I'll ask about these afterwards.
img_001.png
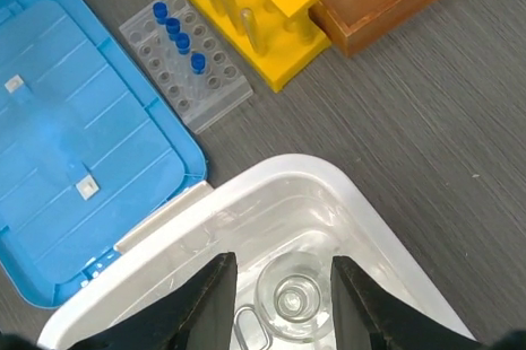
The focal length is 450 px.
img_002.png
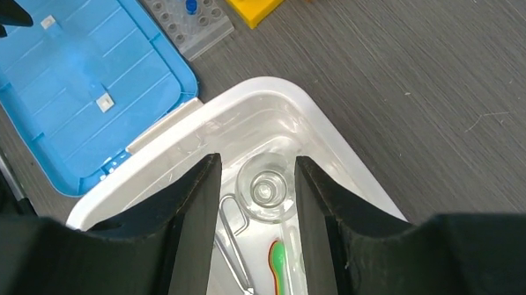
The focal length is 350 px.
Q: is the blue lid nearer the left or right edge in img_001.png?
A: Left.
